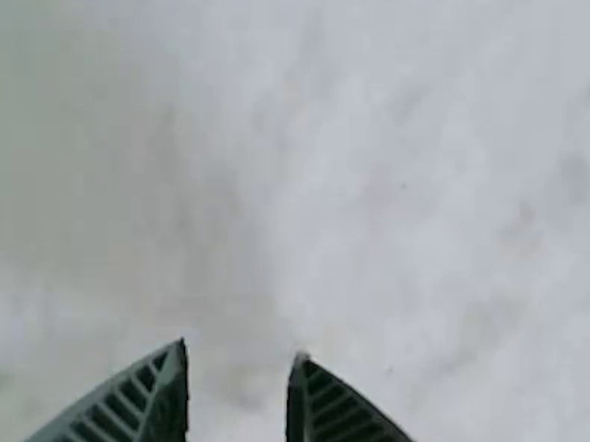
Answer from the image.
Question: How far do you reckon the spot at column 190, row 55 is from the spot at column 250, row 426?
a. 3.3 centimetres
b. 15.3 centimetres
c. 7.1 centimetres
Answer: c

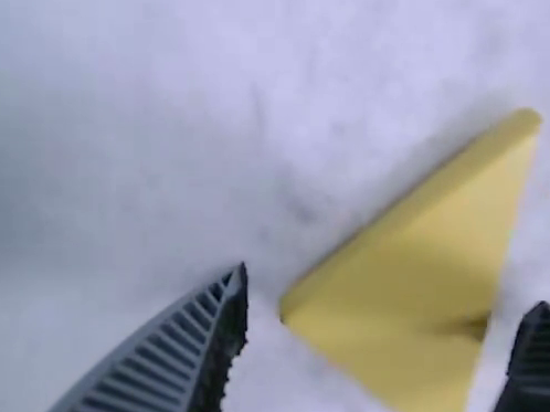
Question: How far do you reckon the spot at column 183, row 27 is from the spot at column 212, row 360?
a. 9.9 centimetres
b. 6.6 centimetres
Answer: b

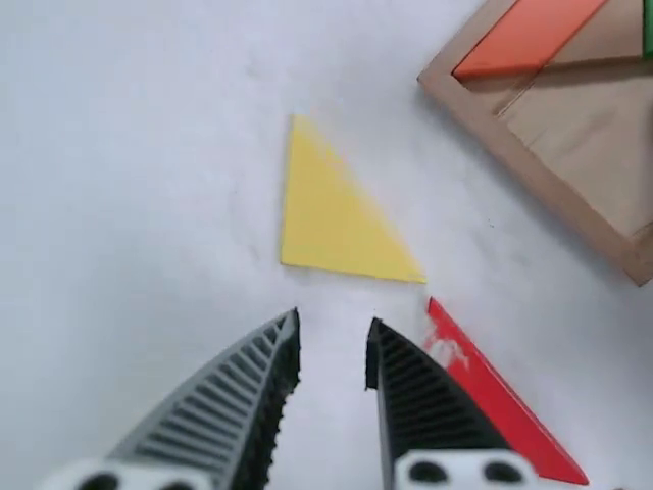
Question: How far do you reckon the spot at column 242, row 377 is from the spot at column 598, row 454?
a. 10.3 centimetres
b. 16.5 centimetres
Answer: b

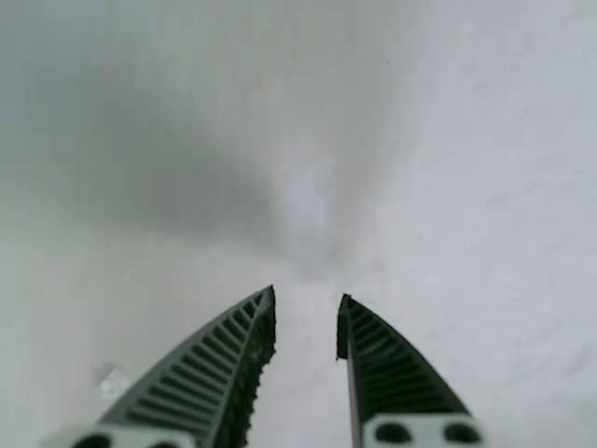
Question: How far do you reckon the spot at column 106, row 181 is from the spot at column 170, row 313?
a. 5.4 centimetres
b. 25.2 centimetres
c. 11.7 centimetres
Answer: a

